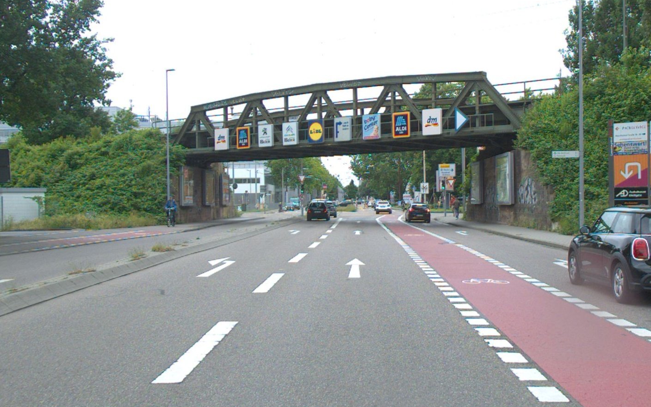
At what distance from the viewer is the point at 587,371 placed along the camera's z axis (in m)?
6.54

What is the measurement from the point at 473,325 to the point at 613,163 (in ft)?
66.3

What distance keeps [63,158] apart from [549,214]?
43.4 metres

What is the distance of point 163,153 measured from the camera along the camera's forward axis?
187ft

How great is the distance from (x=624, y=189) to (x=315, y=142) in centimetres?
2599

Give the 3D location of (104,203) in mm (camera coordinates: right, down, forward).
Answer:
(-14777, -32, 50982)

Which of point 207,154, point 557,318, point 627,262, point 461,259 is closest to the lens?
point 557,318

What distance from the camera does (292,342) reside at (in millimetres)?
8020

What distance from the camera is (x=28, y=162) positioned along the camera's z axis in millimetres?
63909

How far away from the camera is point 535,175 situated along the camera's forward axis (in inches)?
1375

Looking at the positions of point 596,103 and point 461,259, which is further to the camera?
point 596,103

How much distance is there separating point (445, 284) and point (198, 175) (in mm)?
50486

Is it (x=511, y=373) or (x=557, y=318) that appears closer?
(x=511, y=373)

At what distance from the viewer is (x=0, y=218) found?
47684 mm

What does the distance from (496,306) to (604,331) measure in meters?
2.14

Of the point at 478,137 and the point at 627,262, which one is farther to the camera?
the point at 478,137

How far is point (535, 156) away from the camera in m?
36.3

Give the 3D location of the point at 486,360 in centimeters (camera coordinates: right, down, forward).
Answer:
(156, 144, 715)

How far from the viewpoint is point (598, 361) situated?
693 cm

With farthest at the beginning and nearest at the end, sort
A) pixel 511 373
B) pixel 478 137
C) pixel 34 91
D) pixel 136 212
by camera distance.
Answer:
pixel 136 212
pixel 478 137
pixel 34 91
pixel 511 373

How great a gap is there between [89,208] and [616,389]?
159ft

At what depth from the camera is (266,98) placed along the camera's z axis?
172 ft

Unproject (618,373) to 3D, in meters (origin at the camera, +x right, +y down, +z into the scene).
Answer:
(2.60, 1.44, 6.51)
